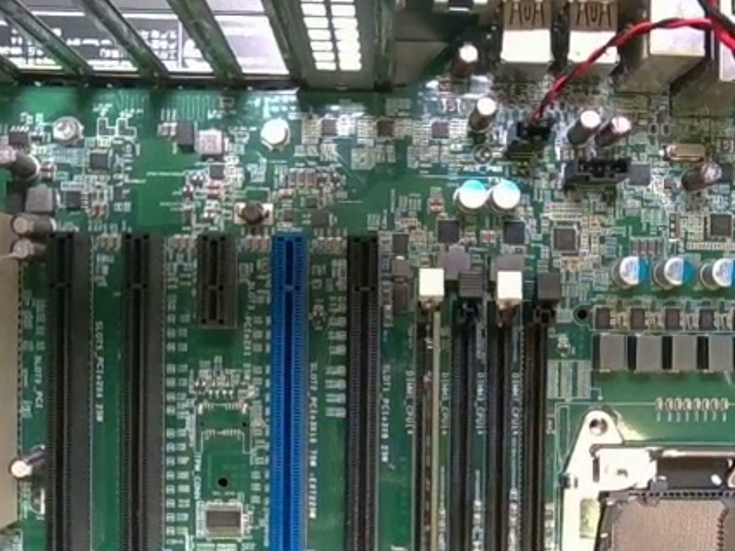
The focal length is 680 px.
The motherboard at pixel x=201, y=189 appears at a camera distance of twenty centimetres.
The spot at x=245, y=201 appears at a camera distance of twenty centimetres.
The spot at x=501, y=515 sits nineteen centimetres from the camera.
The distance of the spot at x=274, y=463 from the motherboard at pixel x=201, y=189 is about eight centimetres.
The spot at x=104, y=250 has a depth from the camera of twenty centimetres.
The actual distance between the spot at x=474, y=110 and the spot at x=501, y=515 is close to twelve centimetres.
